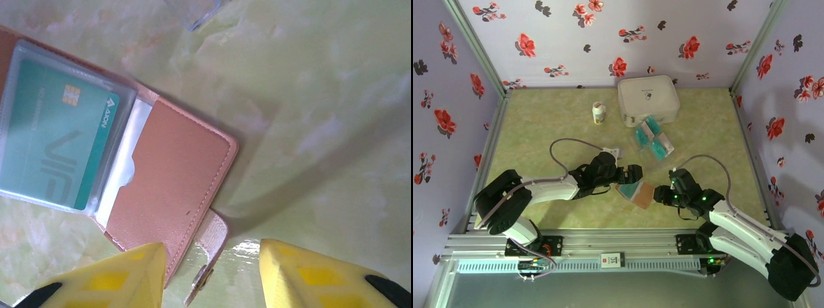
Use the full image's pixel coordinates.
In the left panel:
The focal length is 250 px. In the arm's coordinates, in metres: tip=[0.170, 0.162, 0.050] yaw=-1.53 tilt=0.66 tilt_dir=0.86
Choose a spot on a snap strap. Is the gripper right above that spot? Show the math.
Snap strap: pixel (211, 241)
Spot straight below the gripper: (250, 224)
Gap right in the image ≈ -0.023 m
Gap up in the image ≈ -0.012 m
Image right, in the arm's axes = (cos(yaw), sin(yaw)) = (cos(-1.53), sin(-1.53)) = (0.041, -0.999)
Image up, in the arm's axes = (-sin(yaw), cos(yaw)) = (0.999, 0.041)
Move = gap right × image right + gap up × image up = -0.023 × (0.041, -0.999) + (-0.012) × (0.999, 0.041) = (-0.013, 0.022) m
Goal = tip + move = (0.170, 0.162) + (-0.013, 0.022) = (0.157, 0.184) m
Distance to move = √((-0.013)² + 0.022²) = 0.026 m
Lined up (within 0.02 m)? 0.026 ≥ 0.02, so no
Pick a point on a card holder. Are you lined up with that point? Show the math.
Card holder: pixel (183, 170)
Spot straight below the gripper: (250, 224)
Gap right in the image ≈ -0.040 m
Gap up in the image ≈ 0.028 m
Image right, in the arm's axes = (cos(yaw), sin(yaw)) = (cos(-1.53), sin(-1.53)) = (0.041, -0.999)
Image up, in the arm's axes = (-sin(yaw), cos(yaw)) = (0.999, 0.041)
Move = gap right × image right + gap up × image up = -0.040 × (0.041, -0.999) + 0.028 × (0.999, 0.041) = (0.026, 0.041) m
Goal = tip + move = (0.170, 0.162) + (0.026, 0.041) = (0.196, 0.203) m
Distance to move = √(0.026² + 0.041²) = 0.049 m
Lined up (within 0.02 m)? 0.049 ≥ 0.02, so no
